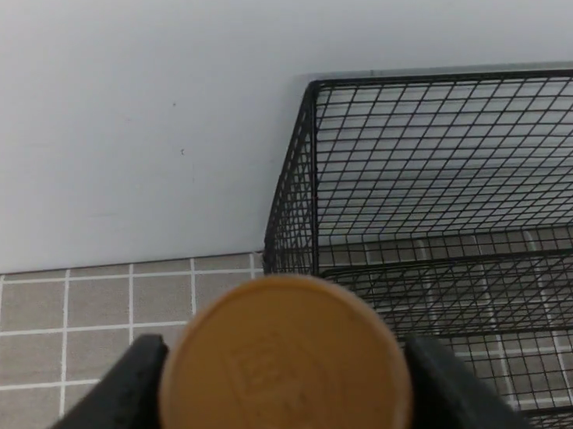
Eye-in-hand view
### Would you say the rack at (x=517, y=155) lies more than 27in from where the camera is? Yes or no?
No.

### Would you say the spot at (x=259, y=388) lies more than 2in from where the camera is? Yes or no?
Yes.

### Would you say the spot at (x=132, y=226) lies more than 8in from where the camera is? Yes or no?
Yes.

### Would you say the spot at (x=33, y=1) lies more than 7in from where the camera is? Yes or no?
Yes.

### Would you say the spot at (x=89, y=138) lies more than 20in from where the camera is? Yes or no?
No.

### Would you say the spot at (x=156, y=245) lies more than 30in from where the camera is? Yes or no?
No.

